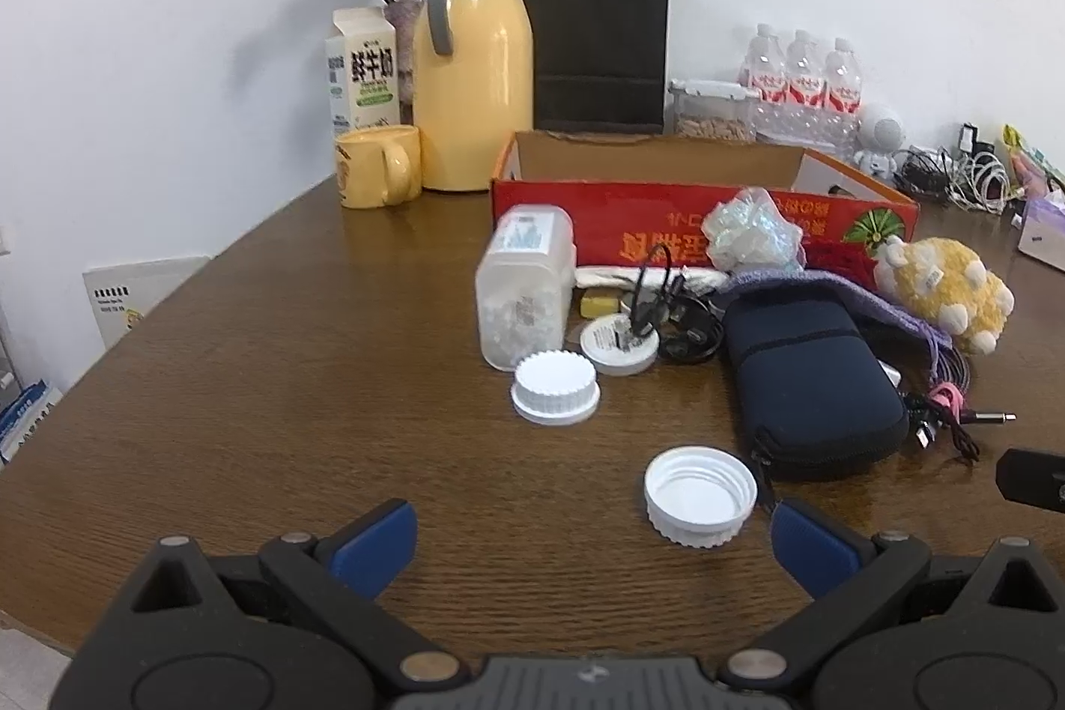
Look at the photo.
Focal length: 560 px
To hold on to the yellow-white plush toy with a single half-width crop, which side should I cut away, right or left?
left
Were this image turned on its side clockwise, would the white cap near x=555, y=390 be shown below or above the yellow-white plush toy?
above
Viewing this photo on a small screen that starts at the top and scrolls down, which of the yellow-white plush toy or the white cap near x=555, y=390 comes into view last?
the white cap
